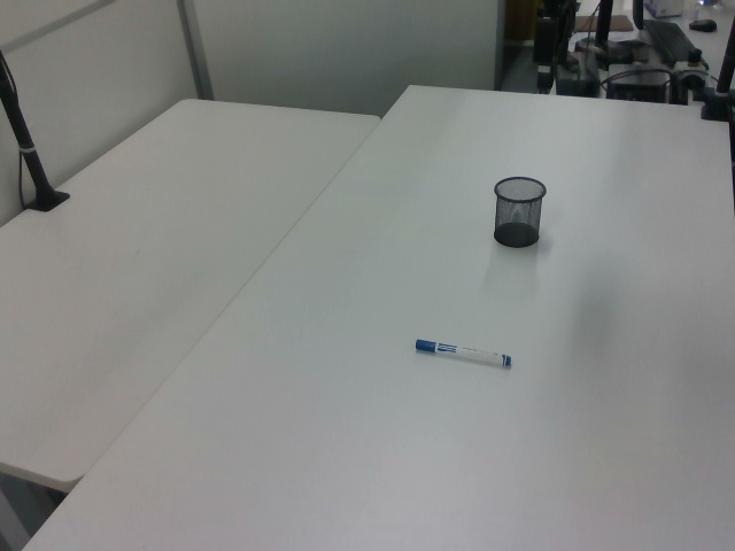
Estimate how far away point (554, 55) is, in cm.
96.5
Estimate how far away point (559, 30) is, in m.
0.969
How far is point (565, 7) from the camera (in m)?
0.973
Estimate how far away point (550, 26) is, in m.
0.927
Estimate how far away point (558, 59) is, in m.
1.061
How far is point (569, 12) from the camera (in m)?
0.981
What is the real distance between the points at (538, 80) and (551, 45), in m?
0.068
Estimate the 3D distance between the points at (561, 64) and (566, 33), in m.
0.051
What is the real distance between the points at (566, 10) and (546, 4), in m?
0.055
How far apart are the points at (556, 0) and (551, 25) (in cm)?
3.9
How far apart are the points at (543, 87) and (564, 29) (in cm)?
8.1
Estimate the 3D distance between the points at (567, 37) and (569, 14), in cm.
5.7
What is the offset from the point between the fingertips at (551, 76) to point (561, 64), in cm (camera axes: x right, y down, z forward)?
2.1, -2.6, 2.9
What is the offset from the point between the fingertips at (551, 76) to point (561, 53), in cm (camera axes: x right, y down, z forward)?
1.9, -4.0, 1.8
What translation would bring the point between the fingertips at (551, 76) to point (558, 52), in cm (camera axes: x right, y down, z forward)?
1.5, -4.2, 1.9
